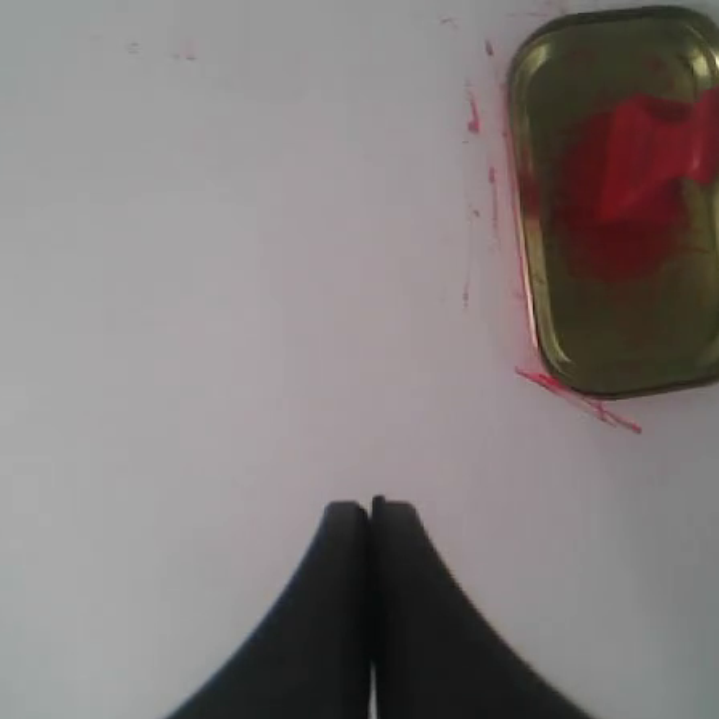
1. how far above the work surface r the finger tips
The tool tip's height over the work surface is 15.7 cm.
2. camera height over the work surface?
The camera is 27.6 cm above the work surface.
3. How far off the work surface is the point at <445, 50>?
The point at <445, 50> is 0.0 cm above the work surface.
